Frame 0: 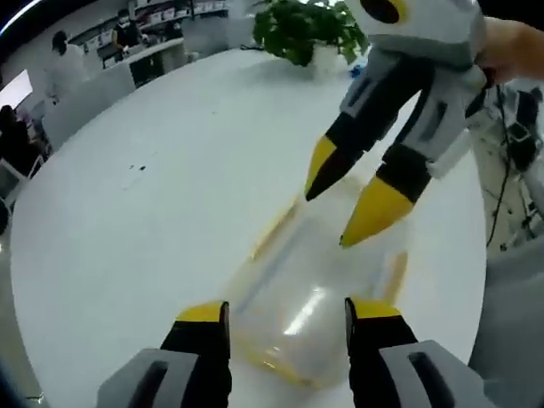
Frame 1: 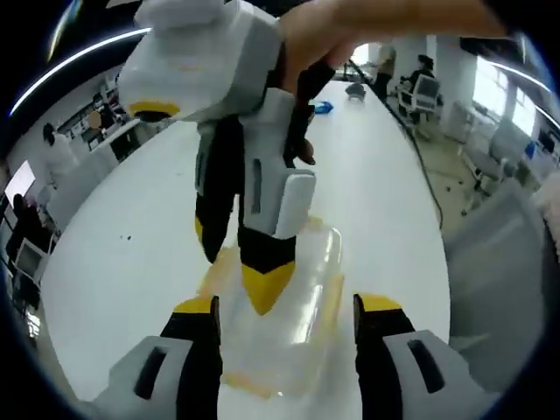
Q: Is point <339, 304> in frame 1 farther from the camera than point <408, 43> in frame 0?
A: Yes.
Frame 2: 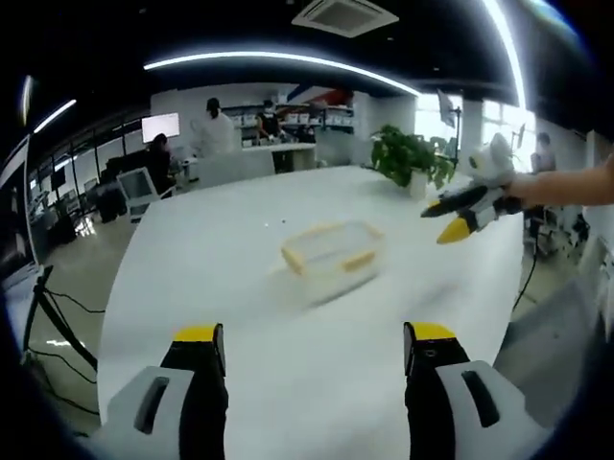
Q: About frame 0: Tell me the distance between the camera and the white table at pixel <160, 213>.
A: 274 mm.
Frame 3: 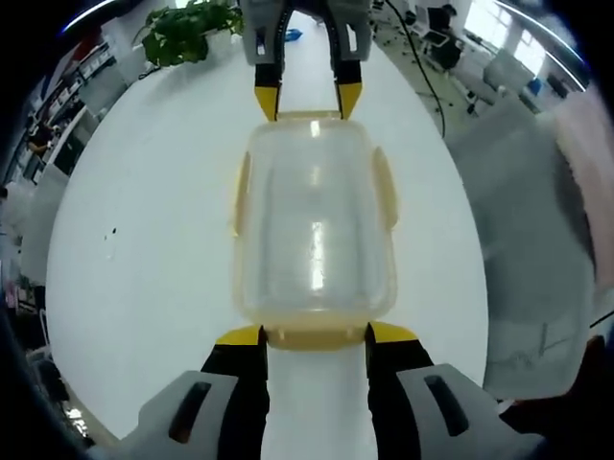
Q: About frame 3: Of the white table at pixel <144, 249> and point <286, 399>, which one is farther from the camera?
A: The white table at pixel <144, 249>.
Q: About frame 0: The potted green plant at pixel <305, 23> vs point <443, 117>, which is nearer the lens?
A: Point <443, 117>.
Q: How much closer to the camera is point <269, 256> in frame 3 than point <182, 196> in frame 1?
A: 181 mm.
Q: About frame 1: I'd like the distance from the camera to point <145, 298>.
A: 205 mm.
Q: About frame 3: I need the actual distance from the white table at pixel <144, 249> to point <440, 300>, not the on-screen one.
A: 401 mm.
